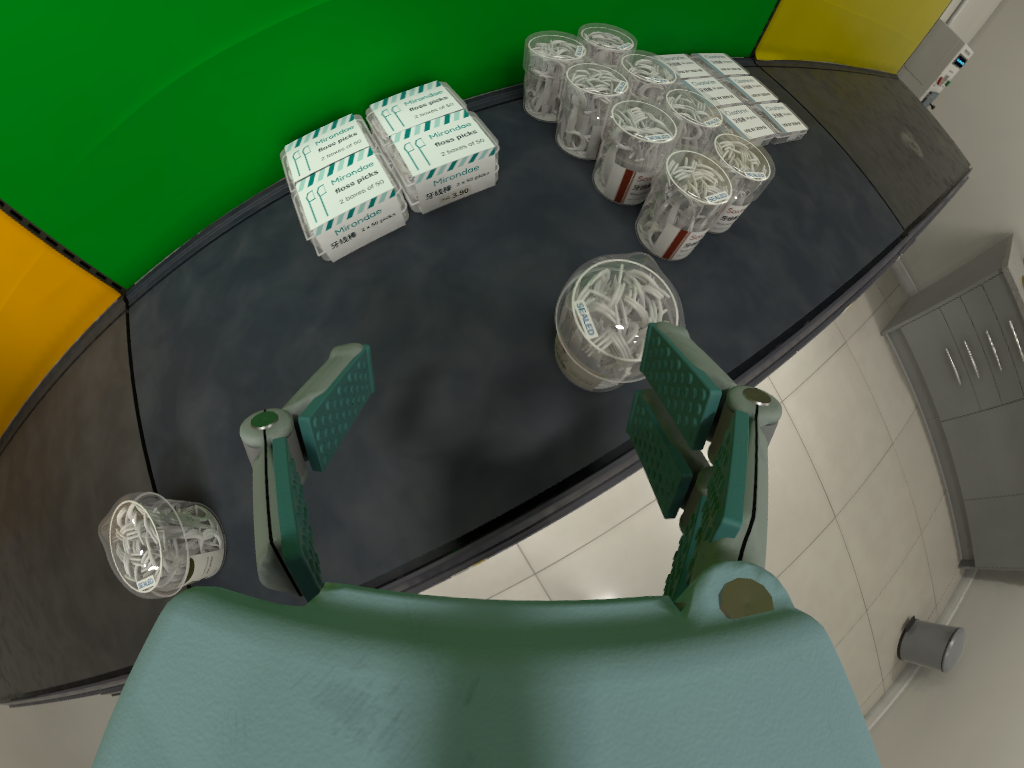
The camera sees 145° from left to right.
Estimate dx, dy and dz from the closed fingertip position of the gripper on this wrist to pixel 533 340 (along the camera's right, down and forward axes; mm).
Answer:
(17, -31, 148)

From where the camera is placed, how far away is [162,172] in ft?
0.70

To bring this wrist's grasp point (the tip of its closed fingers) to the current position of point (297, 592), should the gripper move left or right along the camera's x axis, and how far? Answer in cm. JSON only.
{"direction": "left", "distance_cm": 4.1}

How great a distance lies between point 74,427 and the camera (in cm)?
24.3

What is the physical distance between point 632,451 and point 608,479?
0.04m

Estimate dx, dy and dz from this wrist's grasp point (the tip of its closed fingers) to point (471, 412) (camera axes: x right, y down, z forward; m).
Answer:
(-0.024, 0.018, 0.134)

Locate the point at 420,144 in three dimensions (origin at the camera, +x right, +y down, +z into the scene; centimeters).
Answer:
(-7.0, -18.4, 26.6)

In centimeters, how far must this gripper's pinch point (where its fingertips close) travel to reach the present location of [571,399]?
14.5

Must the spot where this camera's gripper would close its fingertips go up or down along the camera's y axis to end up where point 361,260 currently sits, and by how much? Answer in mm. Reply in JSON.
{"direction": "up", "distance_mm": 97}

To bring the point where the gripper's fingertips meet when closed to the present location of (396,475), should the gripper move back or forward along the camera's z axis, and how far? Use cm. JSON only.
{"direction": "forward", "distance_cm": 12.2}

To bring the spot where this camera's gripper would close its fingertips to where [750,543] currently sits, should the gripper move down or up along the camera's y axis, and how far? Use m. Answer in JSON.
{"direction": "down", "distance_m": 0.024}

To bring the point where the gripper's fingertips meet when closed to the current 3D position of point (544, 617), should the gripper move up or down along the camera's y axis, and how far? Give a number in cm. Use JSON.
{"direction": "down", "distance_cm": 2.5}

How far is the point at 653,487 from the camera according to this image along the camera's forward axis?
11.8cm

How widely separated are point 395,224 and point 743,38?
0.58 metres

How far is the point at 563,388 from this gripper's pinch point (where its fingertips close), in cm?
14.5

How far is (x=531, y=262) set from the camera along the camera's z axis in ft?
0.96

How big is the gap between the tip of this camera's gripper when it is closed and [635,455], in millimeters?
169

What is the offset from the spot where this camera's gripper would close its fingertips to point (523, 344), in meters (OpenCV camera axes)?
(0.010, -0.028, 0.147)

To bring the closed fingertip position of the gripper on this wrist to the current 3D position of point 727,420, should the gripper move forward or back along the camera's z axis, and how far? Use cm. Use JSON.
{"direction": "back", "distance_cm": 4.4}

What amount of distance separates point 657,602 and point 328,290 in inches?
12.04
